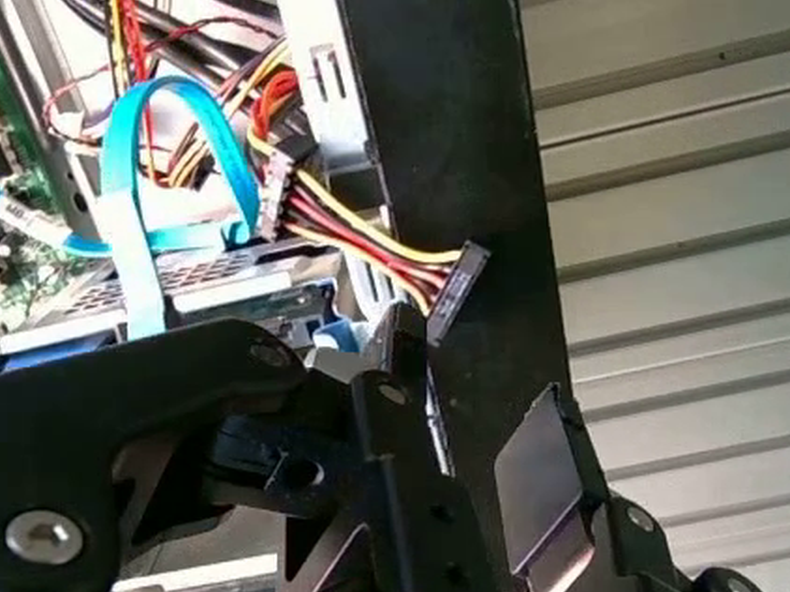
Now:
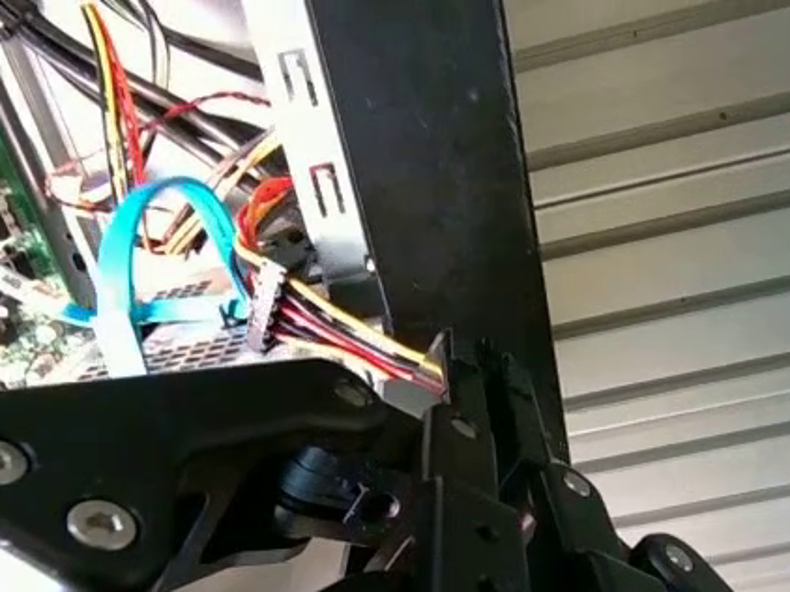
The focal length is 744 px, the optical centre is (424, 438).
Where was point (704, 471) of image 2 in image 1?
[702, 421]
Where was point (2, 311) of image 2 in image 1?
[4, 251]
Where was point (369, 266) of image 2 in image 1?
[370, 154]
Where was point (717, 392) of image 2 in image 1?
[715, 339]
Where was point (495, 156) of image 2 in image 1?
[493, 34]
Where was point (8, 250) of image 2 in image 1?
[10, 188]
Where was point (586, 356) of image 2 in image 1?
[588, 301]
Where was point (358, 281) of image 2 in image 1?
[359, 170]
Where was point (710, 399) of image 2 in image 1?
[708, 347]
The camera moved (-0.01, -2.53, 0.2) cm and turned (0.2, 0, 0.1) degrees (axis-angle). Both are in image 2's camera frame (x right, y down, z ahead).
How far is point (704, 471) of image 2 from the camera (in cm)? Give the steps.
Match in image 1: (702, 421)
Lens distortion: small
Corrected for the turn = (702, 421) rotated by (-0.2, 0, -0.1) degrees = (702, 423)
Disparity in y = 423 - 471 = -48 px
Pixels from centre = 423 - 438 = -15 px
Depth = (focal length * move down - pixels from centre * move ahead) / disparity = (744 * (-2.53) - (-15) * 0.2) / (-48) = (-1882.32 - (-3)) / (-48) = -1879.32 / (-48) = 39.2 cm
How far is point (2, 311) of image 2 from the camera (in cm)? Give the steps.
Match in image 1: (4, 251)
Lens distortion: small
Corrected for the turn = (4, 251) rotated by (-0.2, 0, -0.1) degrees = (4, 254)
Disparity in y = 254 - 311 = -57 px
Pixels from centre = 254 - 438 = -184 px
Depth = (focal length * move down - pixels from centre * move ahead) / disparity = (744 * (-2.53) - (-184) * 0.2) / (-57) = (-1882.32 - (-36.8)) / (-57) = -1845.52 / (-57) = 32.4 cm
